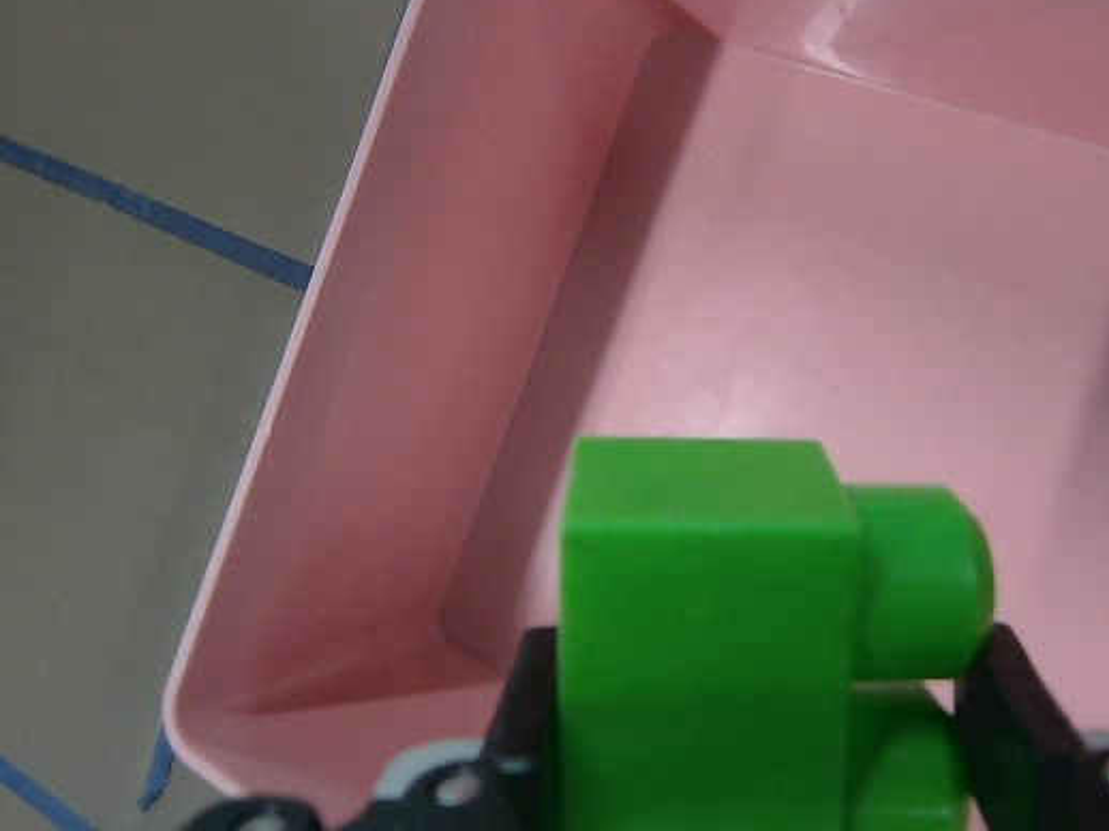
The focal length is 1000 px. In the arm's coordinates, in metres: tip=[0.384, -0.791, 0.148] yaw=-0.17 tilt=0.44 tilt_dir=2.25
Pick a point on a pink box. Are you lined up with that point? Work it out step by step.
Pink box: at (988, 210)
Where the gripper would land: (762, 675)
Gap right in the image ≈ 0.033 m
Gap up in the image ≈ 0.107 m
Image right, in the arm's axes = (cos(yaw), sin(yaw)) = (cos(-0.17), sin(-0.17)) = (0.986, -0.169)
Image up, in the arm's axes = (-sin(yaw), cos(yaw)) = (0.169, 0.986)
Move = gap right × image right + gap up × image up = 0.033 × (0.986, -0.169) + 0.107 × (0.169, 0.986) = (0.051, 0.100) m
New position = tip + move = (0.384, -0.791) + (0.051, 0.100) = (0.435, -0.691) m
Distance to move = √(0.051² + 0.100²) = 0.112 m
Lined up (within 0.02 m)? 0.112 ≥ 0.02, so no
